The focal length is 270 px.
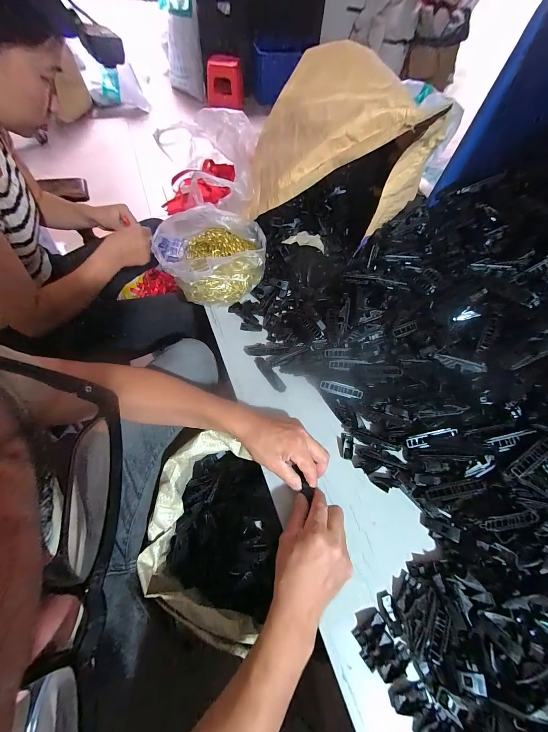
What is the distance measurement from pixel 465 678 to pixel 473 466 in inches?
9.46

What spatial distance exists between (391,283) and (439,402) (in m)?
0.229

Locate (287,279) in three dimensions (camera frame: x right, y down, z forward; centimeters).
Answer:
(2.9, -19.0, 60.1)

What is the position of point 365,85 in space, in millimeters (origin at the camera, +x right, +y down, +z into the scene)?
(189, -581, 584)

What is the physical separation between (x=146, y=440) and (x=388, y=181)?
647 mm

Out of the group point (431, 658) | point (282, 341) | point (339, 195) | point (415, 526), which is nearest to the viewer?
point (431, 658)

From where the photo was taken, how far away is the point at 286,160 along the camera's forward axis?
1.810ft

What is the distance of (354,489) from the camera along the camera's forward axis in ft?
1.351

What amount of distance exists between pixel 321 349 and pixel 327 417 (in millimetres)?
130

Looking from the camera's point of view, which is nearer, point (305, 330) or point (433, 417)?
point (433, 417)

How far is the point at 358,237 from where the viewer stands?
602mm

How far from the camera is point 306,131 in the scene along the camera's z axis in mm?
528

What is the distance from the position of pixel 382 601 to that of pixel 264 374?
36.5 centimetres

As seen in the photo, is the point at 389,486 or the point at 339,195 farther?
the point at 339,195

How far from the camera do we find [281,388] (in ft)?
1.574

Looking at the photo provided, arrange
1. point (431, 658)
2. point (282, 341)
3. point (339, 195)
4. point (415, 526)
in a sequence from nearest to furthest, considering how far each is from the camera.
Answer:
point (431, 658)
point (415, 526)
point (282, 341)
point (339, 195)

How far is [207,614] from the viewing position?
0.396 meters

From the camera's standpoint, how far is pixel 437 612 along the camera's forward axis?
32.9cm

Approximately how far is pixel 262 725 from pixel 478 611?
276 mm

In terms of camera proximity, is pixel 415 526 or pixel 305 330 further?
pixel 305 330

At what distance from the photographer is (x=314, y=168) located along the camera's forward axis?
517 mm

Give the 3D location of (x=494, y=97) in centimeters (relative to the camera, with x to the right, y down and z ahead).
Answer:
(37.1, -45.2, 47.7)

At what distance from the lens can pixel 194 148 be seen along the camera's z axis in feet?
2.443
